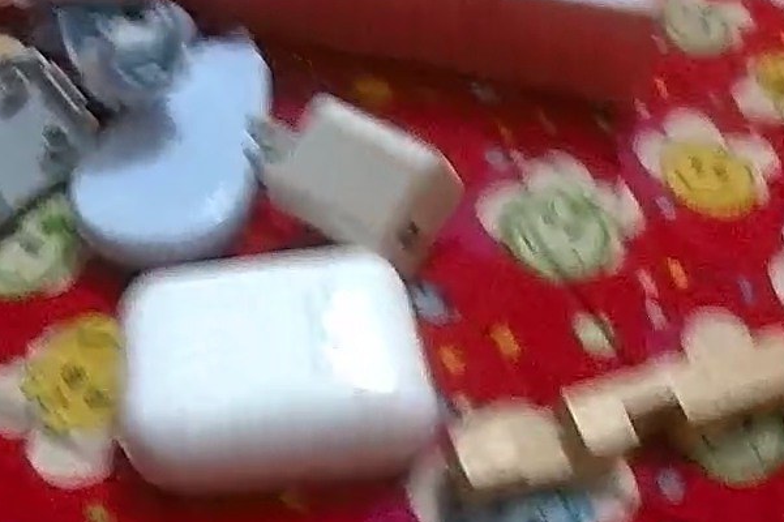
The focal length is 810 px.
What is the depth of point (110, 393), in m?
0.15
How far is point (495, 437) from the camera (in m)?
0.14
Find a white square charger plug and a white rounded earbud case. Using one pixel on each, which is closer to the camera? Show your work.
White square charger plug: at (364, 184), depth: about 15.7 cm
White rounded earbud case: at (274, 364), depth: about 13.4 cm
Compare the depths: 13.4 < 15.7
Closer to the camera: white rounded earbud case
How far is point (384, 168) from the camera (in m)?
0.16
